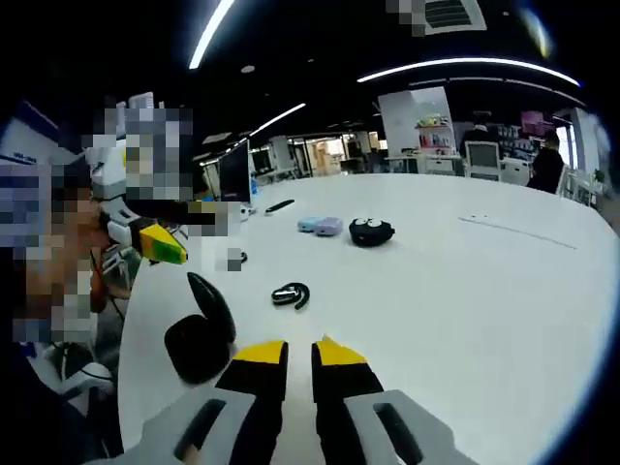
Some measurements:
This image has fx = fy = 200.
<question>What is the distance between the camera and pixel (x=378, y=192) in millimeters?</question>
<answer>640 millimetres</answer>
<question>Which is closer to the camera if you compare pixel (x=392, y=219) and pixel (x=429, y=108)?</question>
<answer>Pixel (x=392, y=219)</answer>
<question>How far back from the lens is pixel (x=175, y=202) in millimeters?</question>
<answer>201 millimetres</answer>
